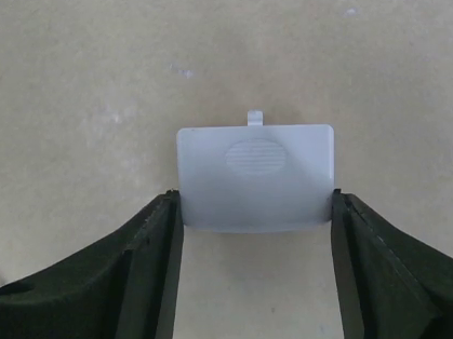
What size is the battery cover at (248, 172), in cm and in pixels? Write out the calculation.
Physical span ≈ 4.8 cm
Edge pixels: (178, 172), (334, 172)
Apparent span = 334 - 178 = 156 px
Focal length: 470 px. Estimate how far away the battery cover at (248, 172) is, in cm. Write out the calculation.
Distance from the camera = focal length · physical span / apparent span = 470 · 4.8 / 156 = 14.5 cm
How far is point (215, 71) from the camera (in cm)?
15.8
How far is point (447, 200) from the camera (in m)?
0.175
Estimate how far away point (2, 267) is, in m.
0.173
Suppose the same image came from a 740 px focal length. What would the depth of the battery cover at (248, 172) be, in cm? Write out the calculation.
Distance from the camera = focal length · physical span / apparent span = 740 · 4.8 / 156 = 22.8 cm
